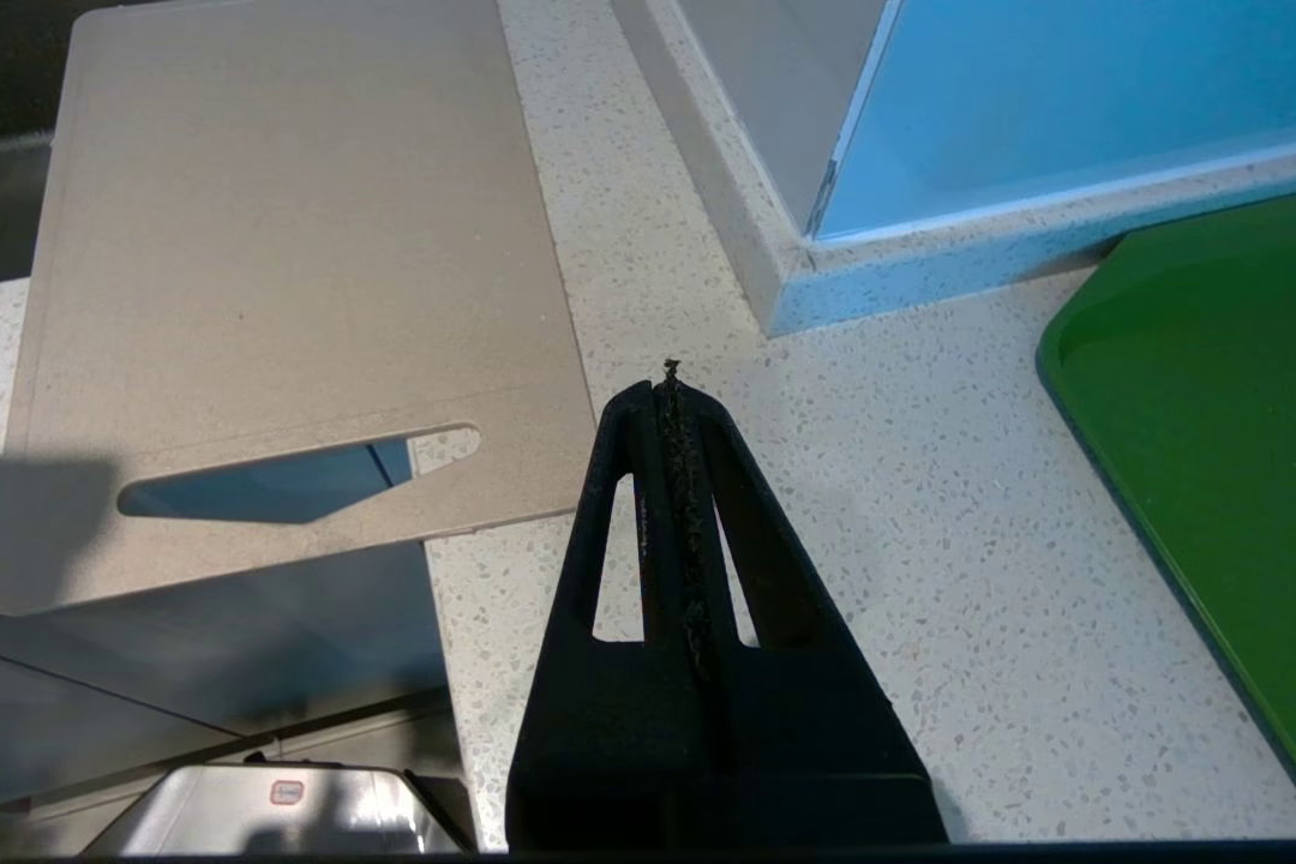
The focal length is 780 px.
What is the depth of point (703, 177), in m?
0.389
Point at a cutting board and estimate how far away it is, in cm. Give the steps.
Location: (287, 275)
Edge pixels: (25, 320), (546, 220)
Size in pixels = sqrt((546 - 25)**2 + (320 - 220)**2) = 531 px
True size ~ 25.2 cm
Depth = focal length * true size / size in pixels = 780 * 25.2 / 531 = 37.0 cm
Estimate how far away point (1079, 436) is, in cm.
33.6
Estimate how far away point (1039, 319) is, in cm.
36.5
